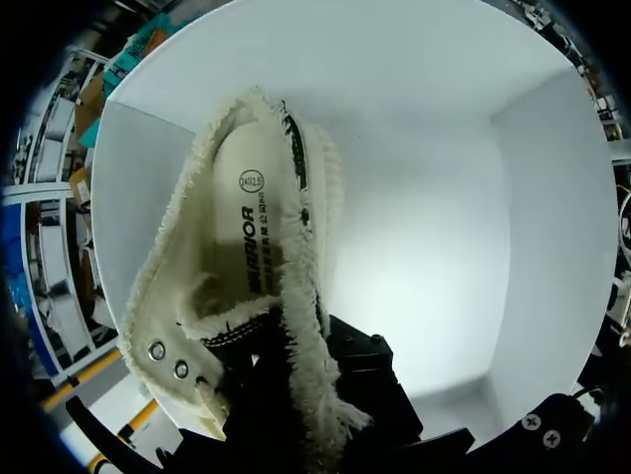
Q1. For this image, is the spot at pixel 436,371 less than 0.4 m away from the camera? Answer yes or no.
A1. yes

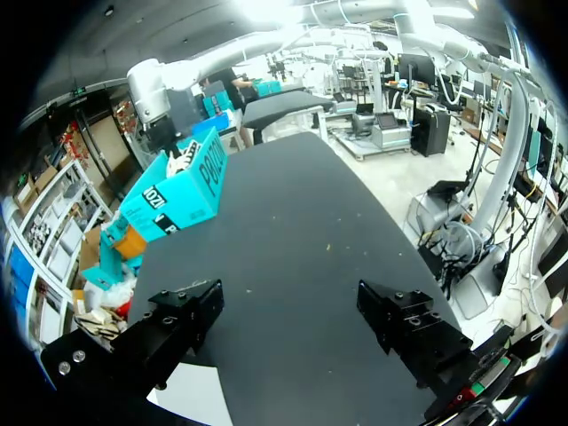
Q2. For this image, is the spot at pixel 190,356 less than 0.4 m away from the camera? Answer yes or no.
A2. yes

